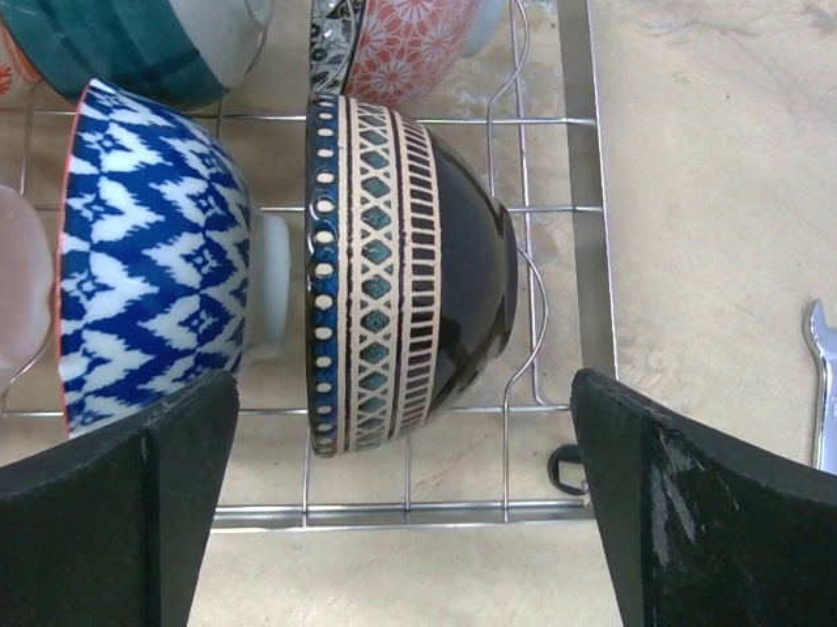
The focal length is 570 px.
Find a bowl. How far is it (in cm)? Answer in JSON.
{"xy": [409, 260], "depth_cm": 13.8}
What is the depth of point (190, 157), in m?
0.149
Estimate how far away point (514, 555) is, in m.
0.260
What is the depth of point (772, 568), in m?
0.069
